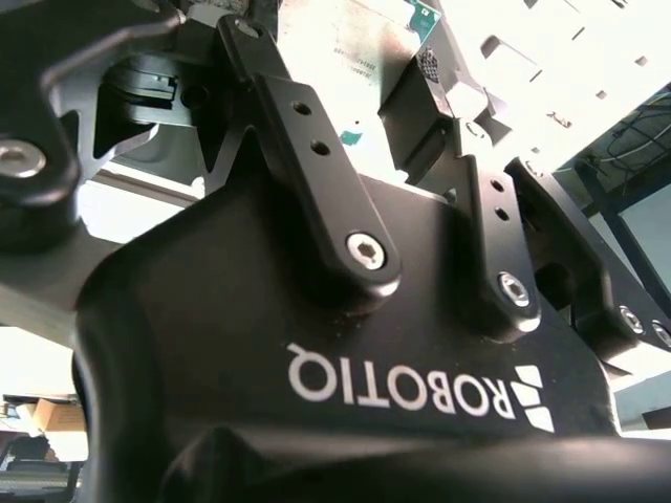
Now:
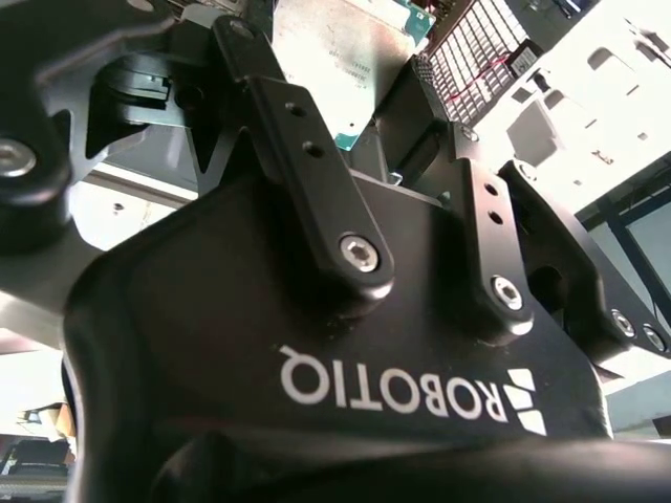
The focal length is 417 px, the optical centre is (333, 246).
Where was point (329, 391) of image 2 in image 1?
moved
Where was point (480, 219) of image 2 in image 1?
moved
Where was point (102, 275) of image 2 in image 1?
on the gripper
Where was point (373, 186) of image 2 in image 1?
moved
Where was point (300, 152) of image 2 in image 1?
moved
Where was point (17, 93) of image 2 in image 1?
on the gripper
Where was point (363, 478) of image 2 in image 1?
on the gripper
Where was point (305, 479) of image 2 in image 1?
on the gripper
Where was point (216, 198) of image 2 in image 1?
on the gripper
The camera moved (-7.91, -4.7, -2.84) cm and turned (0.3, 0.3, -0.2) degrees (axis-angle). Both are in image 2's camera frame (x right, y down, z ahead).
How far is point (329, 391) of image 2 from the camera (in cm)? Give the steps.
Same point in image 1: it moved, so can't triangulate
Depth ≈ 6.6 cm
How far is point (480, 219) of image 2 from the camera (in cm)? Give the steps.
Same point in image 1: it moved, so can't triangulate
Depth ≈ 10.0 cm
